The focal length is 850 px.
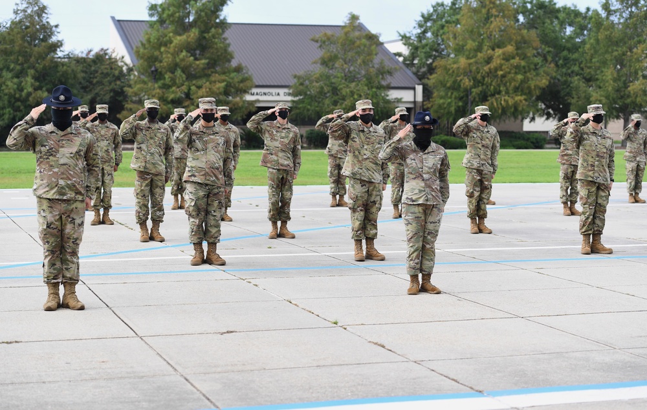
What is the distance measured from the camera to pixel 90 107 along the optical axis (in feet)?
202

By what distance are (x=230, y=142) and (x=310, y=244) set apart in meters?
2.55

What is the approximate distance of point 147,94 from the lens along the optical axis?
55125 mm

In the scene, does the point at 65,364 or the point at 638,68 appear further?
the point at 638,68

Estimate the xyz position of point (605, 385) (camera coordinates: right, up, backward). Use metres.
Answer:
(2.03, -1.31, -6.10)

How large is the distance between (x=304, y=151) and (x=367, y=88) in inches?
379

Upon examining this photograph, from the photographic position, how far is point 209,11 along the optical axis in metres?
57.2

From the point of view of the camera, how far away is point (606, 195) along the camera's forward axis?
12.8 meters

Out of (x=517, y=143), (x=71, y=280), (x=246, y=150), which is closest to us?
(x=71, y=280)

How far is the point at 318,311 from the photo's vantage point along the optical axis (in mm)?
8555

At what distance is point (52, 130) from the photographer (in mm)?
8586

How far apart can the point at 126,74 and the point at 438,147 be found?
2180 inches

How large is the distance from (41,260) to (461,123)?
24.5 ft

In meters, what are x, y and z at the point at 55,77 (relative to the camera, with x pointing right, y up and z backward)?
(-18.52, 8.85, -58.50)

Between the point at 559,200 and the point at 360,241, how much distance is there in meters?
11.6

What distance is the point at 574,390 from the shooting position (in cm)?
597

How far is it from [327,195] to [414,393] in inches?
675

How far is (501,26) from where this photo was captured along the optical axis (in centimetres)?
6512

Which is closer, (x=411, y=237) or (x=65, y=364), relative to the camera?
(x=65, y=364)

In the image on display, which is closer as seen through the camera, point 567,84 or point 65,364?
point 65,364

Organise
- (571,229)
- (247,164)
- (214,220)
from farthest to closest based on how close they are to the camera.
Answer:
(247,164), (571,229), (214,220)

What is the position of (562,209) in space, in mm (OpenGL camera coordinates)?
(5579, -98, -19719)

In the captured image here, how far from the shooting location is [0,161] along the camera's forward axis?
3831 cm
